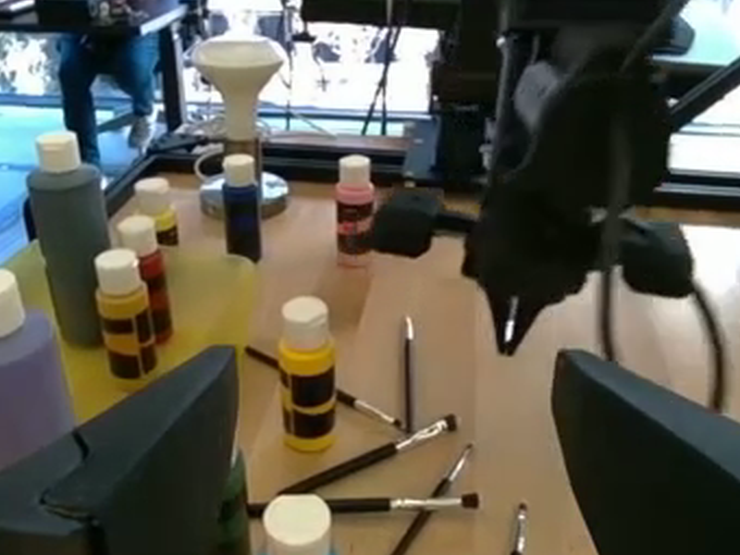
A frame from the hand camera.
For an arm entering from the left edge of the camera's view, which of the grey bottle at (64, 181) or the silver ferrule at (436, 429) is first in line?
the grey bottle
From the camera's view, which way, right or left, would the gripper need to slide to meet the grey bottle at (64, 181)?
left
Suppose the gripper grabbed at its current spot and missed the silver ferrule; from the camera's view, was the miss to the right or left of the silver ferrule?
left
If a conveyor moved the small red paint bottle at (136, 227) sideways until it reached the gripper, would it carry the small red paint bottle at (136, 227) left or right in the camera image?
right
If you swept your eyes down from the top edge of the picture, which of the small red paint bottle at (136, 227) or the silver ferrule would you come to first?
the small red paint bottle
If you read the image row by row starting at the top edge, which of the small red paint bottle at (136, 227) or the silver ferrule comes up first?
the small red paint bottle
